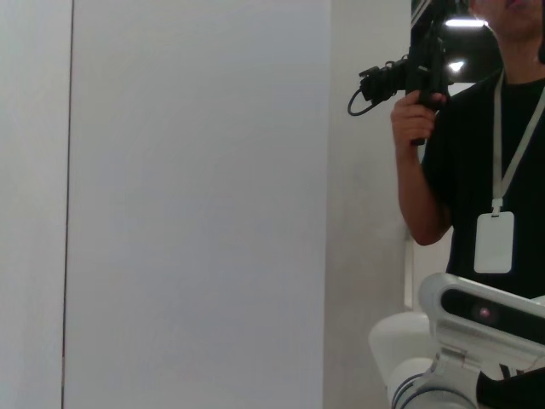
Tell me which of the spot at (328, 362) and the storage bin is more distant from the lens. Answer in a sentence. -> I can't tell, because I don't see any storage bin.
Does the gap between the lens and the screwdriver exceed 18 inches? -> I can't tell, because I don't see any screwdriver.
distance from camera to the person in inches? Roughly is fine. Tell me briefly. -> I'd estimate 38 inches.
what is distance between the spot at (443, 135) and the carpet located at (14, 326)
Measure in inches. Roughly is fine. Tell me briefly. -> The camera can't see the carpet from here.
